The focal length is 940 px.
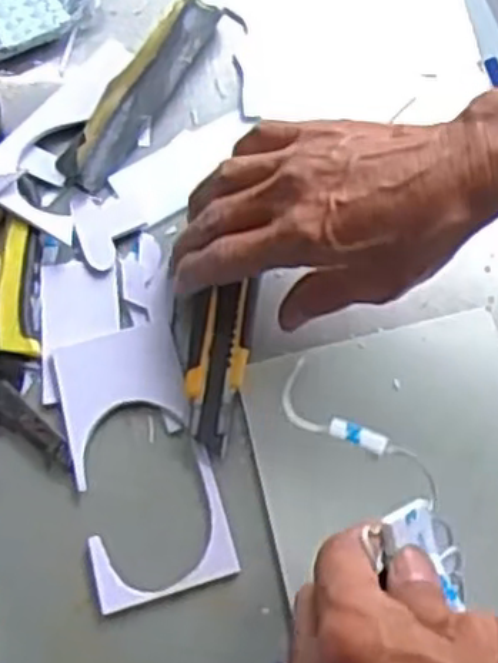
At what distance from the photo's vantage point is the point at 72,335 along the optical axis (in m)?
0.491

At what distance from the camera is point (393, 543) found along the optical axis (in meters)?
0.384

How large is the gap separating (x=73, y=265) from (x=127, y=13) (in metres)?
0.172

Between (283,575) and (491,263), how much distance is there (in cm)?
19.5

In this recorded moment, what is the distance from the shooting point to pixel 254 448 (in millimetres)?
476

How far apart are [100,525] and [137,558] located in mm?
23

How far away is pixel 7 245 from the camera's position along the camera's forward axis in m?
0.503

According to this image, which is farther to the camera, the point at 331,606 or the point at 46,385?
the point at 46,385

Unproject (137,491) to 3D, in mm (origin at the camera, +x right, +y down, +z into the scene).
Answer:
(-52, 74, 471)

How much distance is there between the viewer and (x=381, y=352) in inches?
19.30

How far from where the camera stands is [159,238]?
1.689 ft

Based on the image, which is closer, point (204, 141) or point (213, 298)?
point (213, 298)

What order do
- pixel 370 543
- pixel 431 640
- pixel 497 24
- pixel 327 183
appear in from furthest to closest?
pixel 497 24 → pixel 327 183 → pixel 370 543 → pixel 431 640

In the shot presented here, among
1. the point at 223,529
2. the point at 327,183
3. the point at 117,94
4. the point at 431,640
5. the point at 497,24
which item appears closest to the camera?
the point at 431,640

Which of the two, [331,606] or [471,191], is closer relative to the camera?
[331,606]

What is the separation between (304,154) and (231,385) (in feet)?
0.401

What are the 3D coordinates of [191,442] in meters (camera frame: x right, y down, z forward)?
(-0.027, 0.052, 0.473)

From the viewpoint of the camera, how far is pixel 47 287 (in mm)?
502

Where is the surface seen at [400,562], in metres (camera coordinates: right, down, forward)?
(0.059, 0.087, 0.379)

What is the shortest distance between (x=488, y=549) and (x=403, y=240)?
15.3cm

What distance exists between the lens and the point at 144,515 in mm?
466

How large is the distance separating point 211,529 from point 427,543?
11.2 cm

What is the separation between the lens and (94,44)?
22.20 inches
